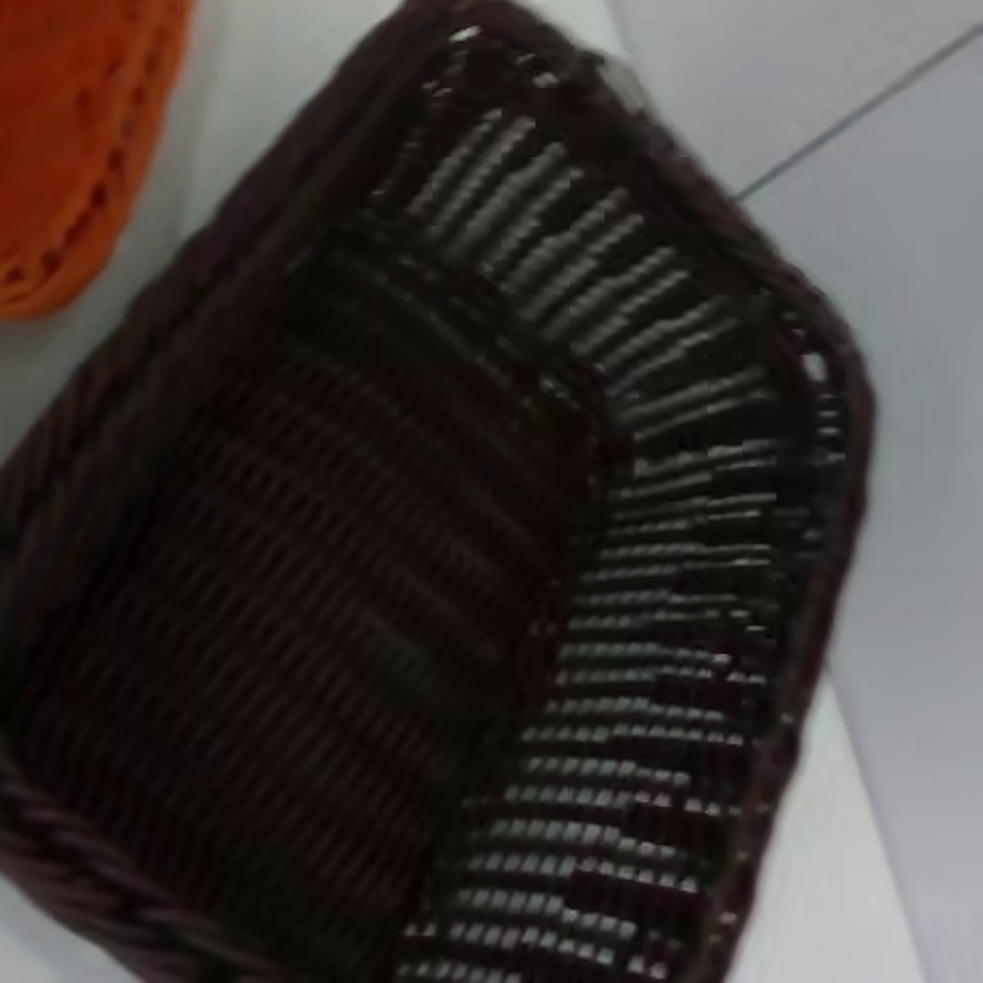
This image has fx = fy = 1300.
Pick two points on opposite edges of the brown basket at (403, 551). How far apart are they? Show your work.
Actual size ≈ 20.5 cm
Edges: (125, 317), (768, 842)
Size in the image = √((768 - 125)² + (842 - 317)²) = 830 px
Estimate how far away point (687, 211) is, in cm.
41.3
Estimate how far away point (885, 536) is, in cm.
49.5
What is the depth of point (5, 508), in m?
0.263
